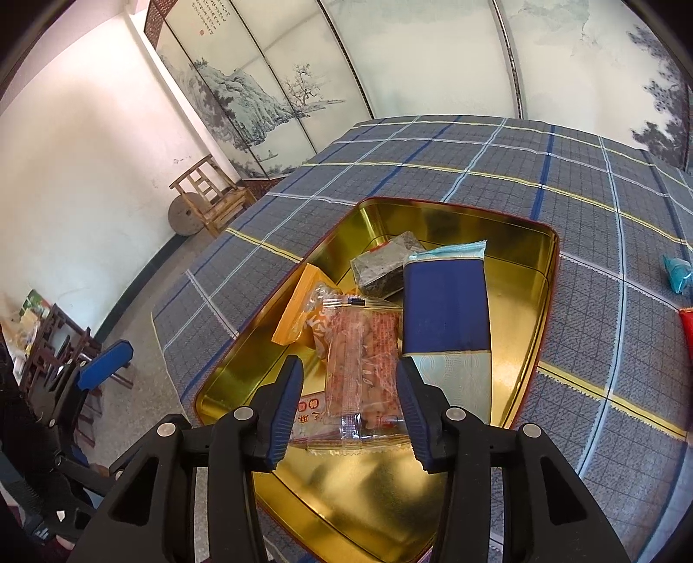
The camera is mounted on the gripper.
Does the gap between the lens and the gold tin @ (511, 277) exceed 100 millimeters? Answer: Yes.
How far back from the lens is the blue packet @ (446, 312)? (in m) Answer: 0.15
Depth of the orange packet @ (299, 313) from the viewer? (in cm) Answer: 19
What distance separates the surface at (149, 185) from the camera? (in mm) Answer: 2068
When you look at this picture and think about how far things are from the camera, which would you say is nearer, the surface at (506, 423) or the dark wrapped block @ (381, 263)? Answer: surface at (506, 423)
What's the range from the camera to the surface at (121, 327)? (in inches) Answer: 80
